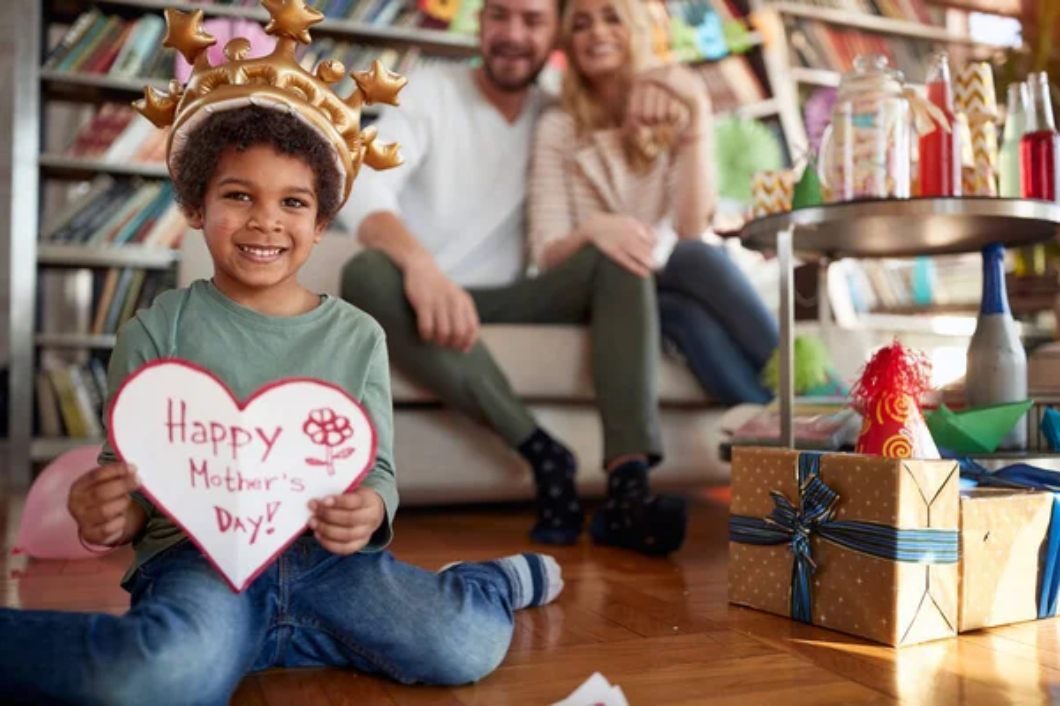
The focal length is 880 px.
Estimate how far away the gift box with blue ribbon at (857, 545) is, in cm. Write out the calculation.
Edge pixels: (729, 545), (960, 545)
True span ≈ 23.2 cm
Span in the image = 960 − 729 = 231 px
Depth = focal length × true span ÷ span in the image = 880 × 23.2 ÷ 231 = 88.4 cm
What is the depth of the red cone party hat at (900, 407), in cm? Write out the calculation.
Edge pixels: (895, 341), (895, 458)
True span ≈ 12.8 cm
Span in the image = 458 − 341 = 117 px
Depth = focal length × true span ÷ span in the image = 880 × 12.8 ÷ 117 = 96.3 cm
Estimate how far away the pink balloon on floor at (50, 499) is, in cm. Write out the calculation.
Edge pixels: (71, 449), (70, 560)
True span ≈ 16.0 cm
Span in the image = √((71 − 70)² + (560 − 449)²) = 111 px
Depth = focal length × true span ÷ span in the image = 880 × 16.0 ÷ 111 = 126.8 cm
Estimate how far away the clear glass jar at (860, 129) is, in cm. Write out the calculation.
Edge pixels: (867, 54), (867, 199)
True span ≈ 20.1 cm
Span in the image = 199 − 54 = 145 px
Depth = focal length × true span ÷ span in the image = 880 × 20.1 ÷ 145 = 122.0 cm
